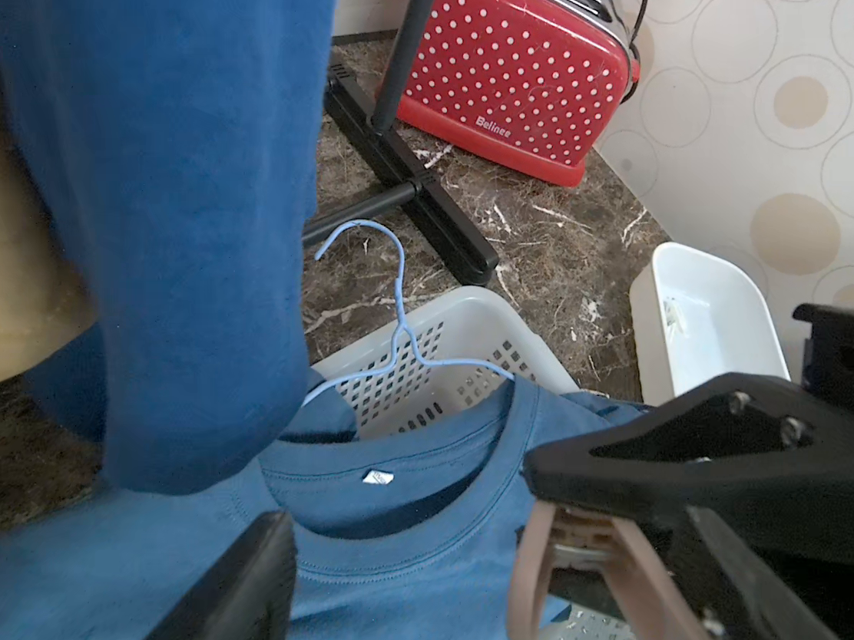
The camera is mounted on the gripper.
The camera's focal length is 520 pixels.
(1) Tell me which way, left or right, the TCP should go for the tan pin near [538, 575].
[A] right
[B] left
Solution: A
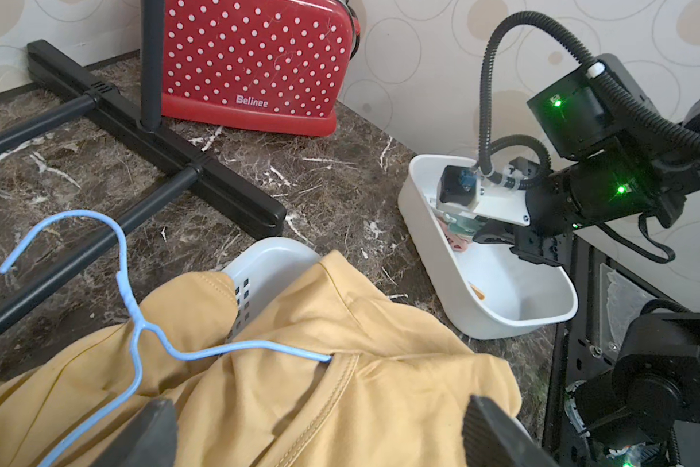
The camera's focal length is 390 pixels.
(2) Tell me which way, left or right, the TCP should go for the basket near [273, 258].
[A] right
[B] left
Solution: B
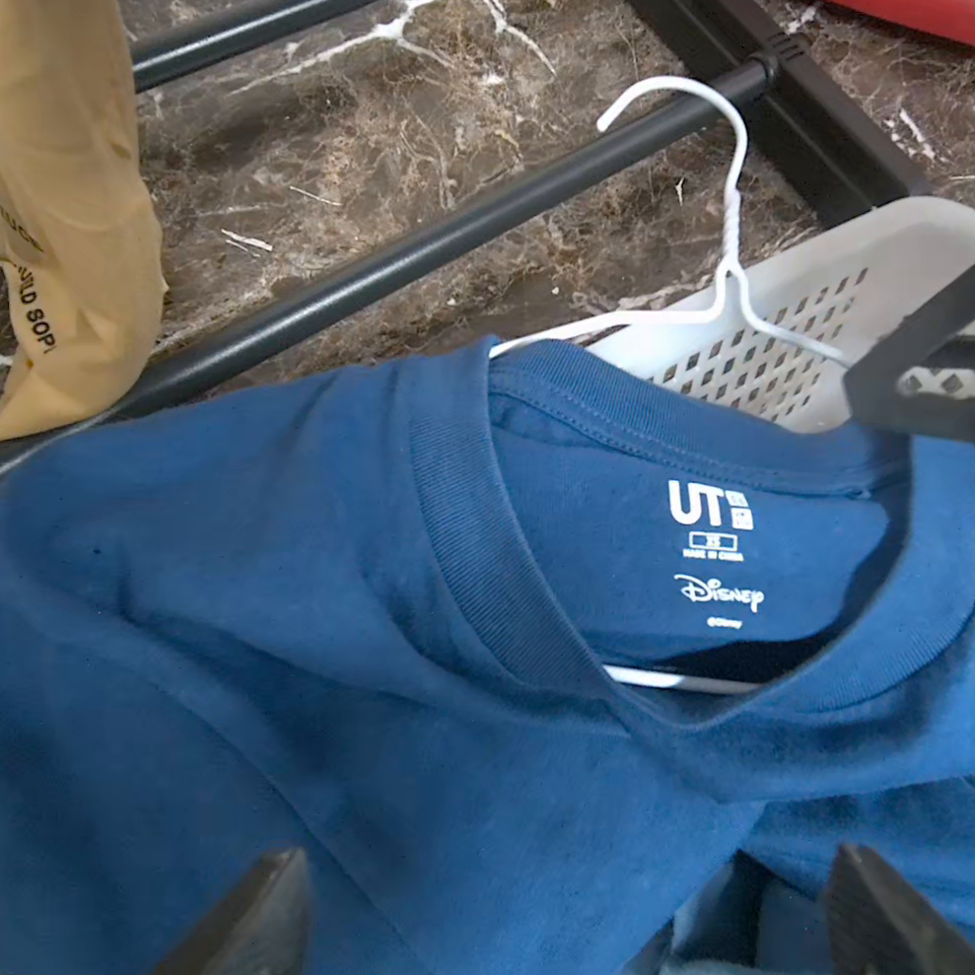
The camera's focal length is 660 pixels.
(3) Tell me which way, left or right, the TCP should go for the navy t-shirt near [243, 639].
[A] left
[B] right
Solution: A
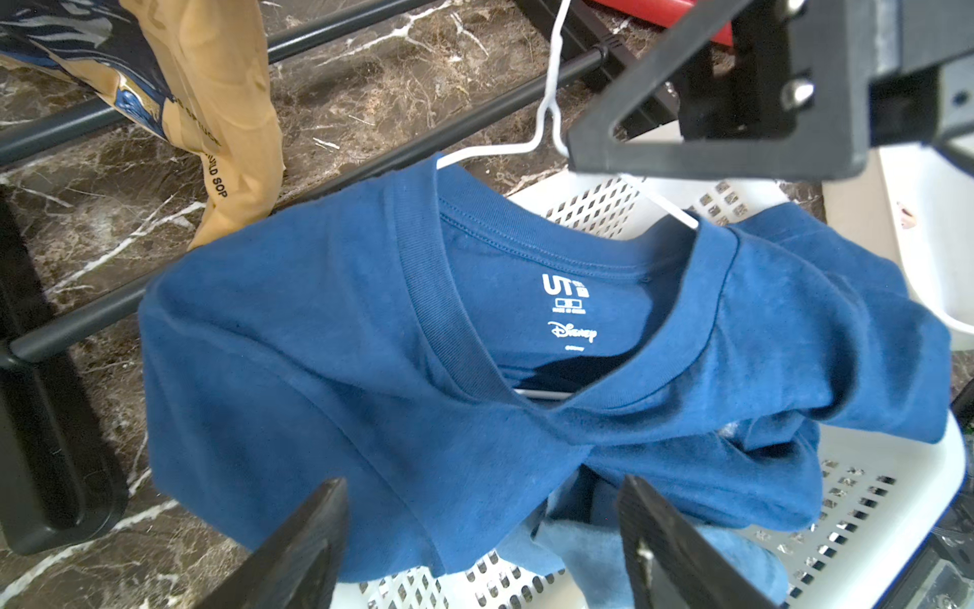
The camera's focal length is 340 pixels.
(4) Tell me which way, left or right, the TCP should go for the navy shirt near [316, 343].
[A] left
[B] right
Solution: A
